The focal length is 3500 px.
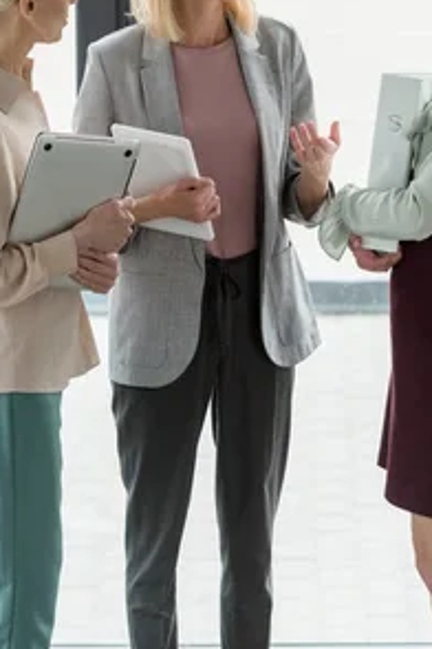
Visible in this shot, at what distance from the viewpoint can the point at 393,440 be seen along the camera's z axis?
5.77m

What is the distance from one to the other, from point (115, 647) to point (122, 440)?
125cm

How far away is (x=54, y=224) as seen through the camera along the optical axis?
5.50 meters

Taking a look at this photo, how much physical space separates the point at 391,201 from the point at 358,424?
172 centimetres

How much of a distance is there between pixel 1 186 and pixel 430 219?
0.68 m

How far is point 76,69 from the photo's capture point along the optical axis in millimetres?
6889

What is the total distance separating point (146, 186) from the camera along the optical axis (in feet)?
18.6

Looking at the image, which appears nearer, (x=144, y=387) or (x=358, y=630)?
(x=144, y=387)

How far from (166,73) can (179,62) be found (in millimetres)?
74

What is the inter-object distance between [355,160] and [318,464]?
26.5 inches

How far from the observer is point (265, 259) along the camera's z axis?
5946 millimetres

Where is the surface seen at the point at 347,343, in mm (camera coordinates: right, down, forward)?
(270, 38, 7195)

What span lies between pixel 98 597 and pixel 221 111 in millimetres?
1623

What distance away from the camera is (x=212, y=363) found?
6.01 m

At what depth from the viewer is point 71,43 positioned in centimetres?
689

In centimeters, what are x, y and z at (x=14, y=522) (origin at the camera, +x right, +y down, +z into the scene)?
(-32, 31, 557)

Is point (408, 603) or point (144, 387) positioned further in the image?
point (408, 603)

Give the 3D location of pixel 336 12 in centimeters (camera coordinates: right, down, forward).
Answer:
(24, -62, 697)

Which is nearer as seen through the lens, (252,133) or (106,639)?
(252,133)

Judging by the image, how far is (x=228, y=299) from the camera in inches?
234

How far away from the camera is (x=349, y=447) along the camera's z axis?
7256mm
